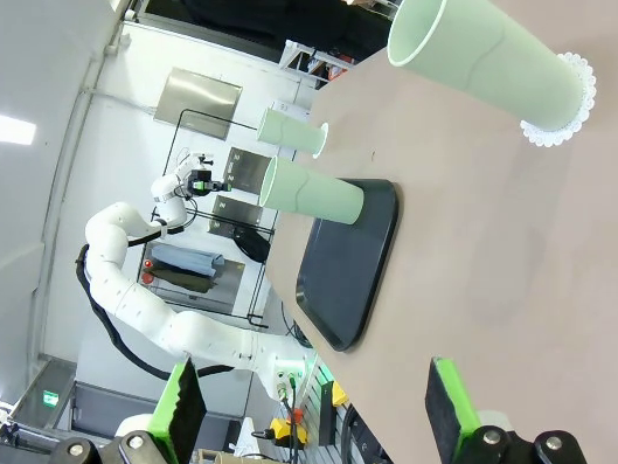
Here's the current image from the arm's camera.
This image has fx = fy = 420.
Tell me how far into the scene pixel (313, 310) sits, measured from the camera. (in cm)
Estimated at 77.0cm.

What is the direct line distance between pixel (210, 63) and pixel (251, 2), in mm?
Close to 2140mm.

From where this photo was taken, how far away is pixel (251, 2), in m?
2.153m or so.

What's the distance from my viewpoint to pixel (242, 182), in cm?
It's about 440.0cm away.

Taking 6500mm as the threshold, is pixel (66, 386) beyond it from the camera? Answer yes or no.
No.

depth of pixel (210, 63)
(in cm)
The camera is 412.2cm from pixel (210, 63).

